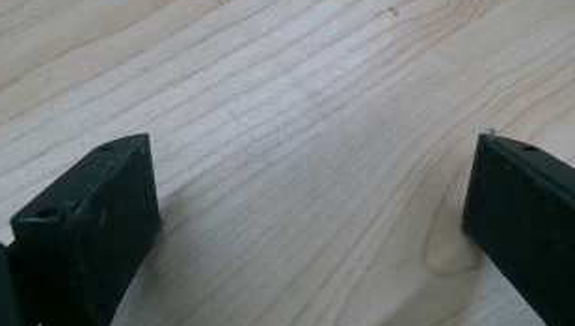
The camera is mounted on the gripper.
Give me the depth of the spot at (30,75). (in centimetres) Use a full sentence. The distance between the lens and the spot at (30,75) is 14.1 cm.
I'm wondering how far the spot at (477,71) is from the spot at (270,252). (in centimetres) Use a full sentence. The distance from the spot at (270,252) to the spot at (477,71) is 9.3 cm.
Does the spot at (270,252) appear closer to the camera than the spot at (477,71) in this picture? yes
Please compute the straight-line distance between the spot at (160,151) and the spot at (30,75). (in centimetres) Use a full sentence. The actual distance between the spot at (160,151) and the spot at (30,75) is close to 5.8 cm.
What's the camera's distance to the spot at (160,151) in centimetres? Use a full sentence. Relative to the camera, the spot at (160,151) sits at a depth of 12.9 cm.
At what distance from the camera does the spot at (69,81) appear in centimetres? Use a full sentence. The camera is separated from the spot at (69,81) by 14.0 cm.
How far away does the spot at (307,40) sit from the point where this was shot in centimetres? Use a full sentence. The spot at (307,40) has a depth from the camera of 14.5 cm.
Give me the range from the camera to the spot at (356,243). (in centimetres) Use a full sentence. In this image, the depth of the spot at (356,243) is roughly 11.6 cm.
